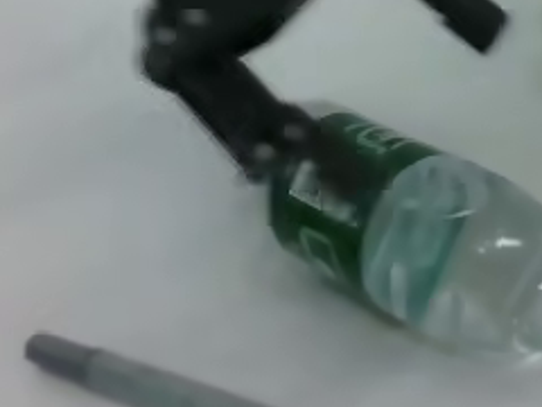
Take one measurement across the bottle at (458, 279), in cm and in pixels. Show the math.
Real span ~ 5.8 cm
Endpoints: (431, 337), (505, 180)
Apparent span = sqrt((505 - 431)**2 + (337 - 180)**2) = 174 px
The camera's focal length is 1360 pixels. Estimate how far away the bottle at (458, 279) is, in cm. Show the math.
Distance = focal length * real span / apparent span = 1360 * 5.8 / 174 = 45.3 cm
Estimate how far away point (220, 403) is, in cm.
45.9
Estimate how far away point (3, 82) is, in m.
0.71
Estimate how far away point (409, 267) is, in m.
0.45
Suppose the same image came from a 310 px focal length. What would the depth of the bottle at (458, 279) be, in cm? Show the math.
Distance = focal length * real span / apparent span = 310 * 5.8 / 174 = 10.3 cm
